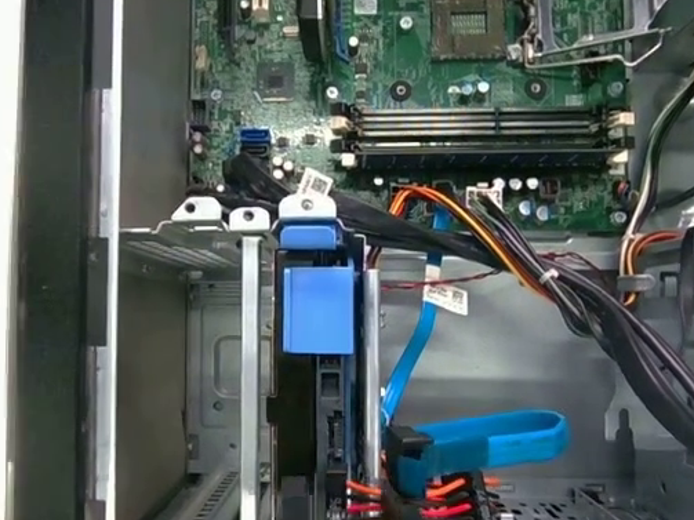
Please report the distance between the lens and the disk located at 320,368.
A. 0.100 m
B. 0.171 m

B

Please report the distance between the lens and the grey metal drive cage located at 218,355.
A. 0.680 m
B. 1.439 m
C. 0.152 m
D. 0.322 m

D

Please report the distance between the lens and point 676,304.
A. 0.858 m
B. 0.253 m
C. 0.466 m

B

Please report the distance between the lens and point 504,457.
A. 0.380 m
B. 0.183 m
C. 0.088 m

B

